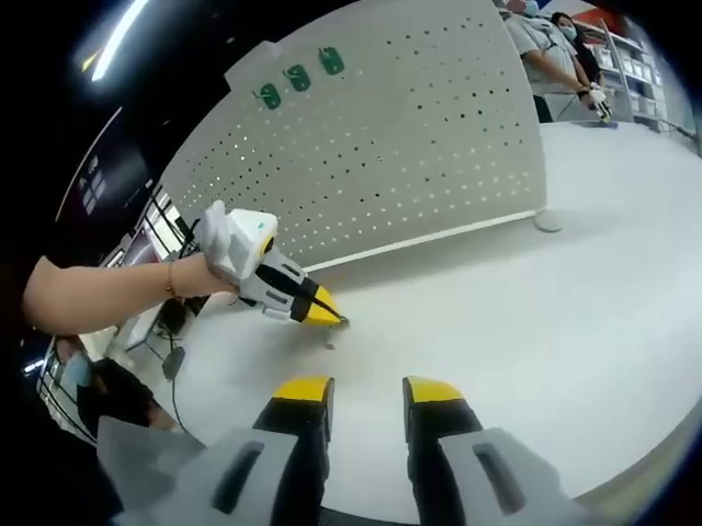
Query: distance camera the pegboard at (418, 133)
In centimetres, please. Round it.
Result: 26
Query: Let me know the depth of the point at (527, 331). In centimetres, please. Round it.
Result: 18
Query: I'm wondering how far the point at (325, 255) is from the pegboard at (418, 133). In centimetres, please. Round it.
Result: 27
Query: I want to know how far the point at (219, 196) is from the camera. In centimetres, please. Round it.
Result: 37
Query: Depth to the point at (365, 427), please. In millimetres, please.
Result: 183
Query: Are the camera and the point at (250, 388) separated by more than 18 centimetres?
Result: Yes
